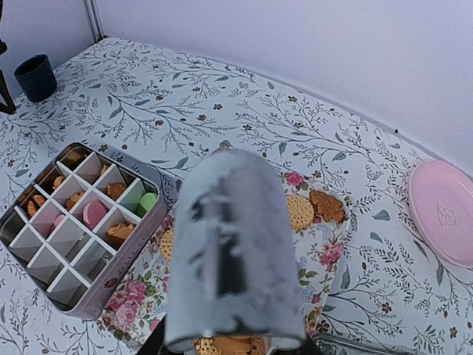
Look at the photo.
Input: fingertips to the round tan biscuit at [302, 211], forward component along the gripper's axis only?
Output: 8.7 in
Input: Question for the scene: gripper goes 5 in ahead in its facing direction — is the pink cookie at [94, 211] still beyond it? Reply YES or NO.
Output: YES
Input: Operator question: is the pink cookie at [94, 211] on the right of the gripper? Reply YES or NO.
Output: NO
Input: Report fingertip-to-floral tray at [134, 309] range.
Output: 8.7 in
Input: Which way, and how far, should the hand shift sideways to be centered on the round tan biscuit at [302, 211]?
Output: 3.9 in right
